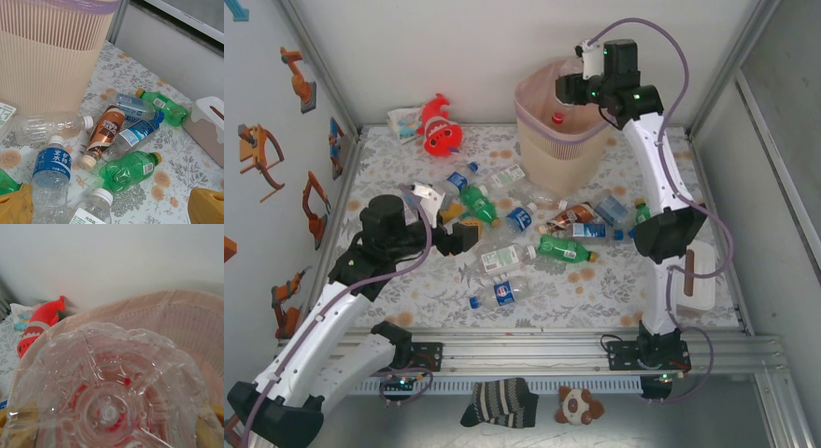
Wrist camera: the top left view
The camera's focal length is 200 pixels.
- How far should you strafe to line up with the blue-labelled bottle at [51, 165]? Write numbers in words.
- left nine centimetres
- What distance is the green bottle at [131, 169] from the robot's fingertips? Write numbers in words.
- twenty-nine centimetres
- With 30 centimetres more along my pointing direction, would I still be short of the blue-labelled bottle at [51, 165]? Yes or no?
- no
